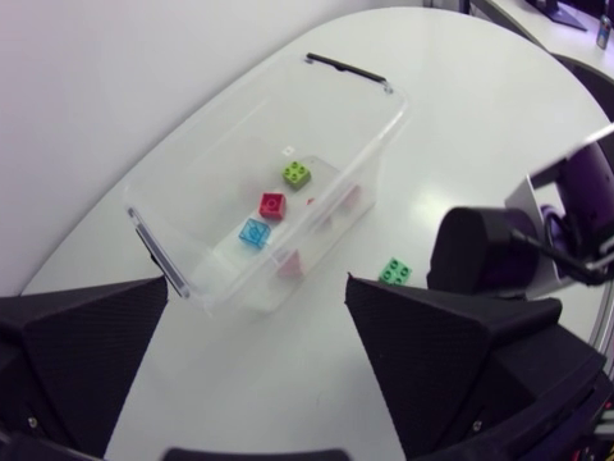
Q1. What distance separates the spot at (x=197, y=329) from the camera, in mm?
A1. 367mm.

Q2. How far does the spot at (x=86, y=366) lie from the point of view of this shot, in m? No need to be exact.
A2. 0.05m.

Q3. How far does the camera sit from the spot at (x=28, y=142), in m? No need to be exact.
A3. 0.32m.

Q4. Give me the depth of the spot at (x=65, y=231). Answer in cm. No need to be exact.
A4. 48cm.

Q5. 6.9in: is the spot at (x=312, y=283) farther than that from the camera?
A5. Yes.

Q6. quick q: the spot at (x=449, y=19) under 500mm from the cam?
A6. No.

